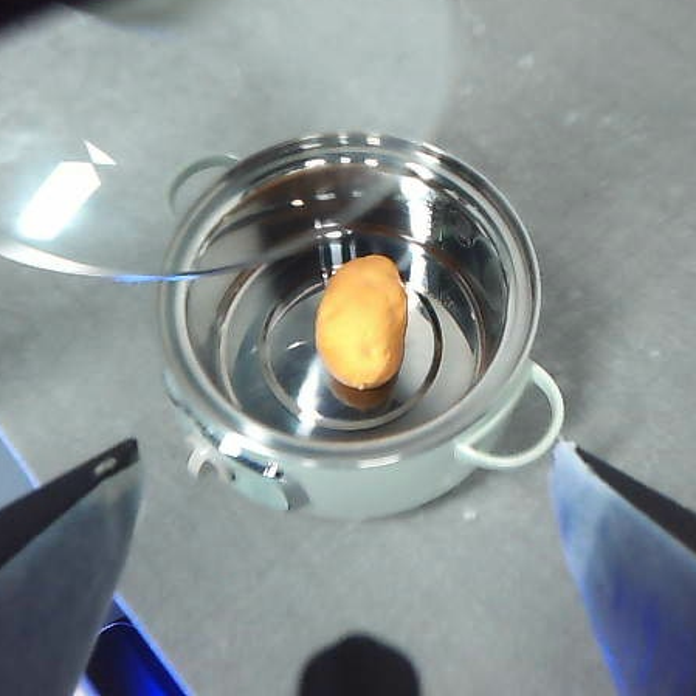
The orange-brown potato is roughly 5.9cm across.
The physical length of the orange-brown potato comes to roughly 9.0cm.
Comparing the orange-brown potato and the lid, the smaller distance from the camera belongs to the orange-brown potato.
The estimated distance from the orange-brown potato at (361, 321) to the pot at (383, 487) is 10.6cm.
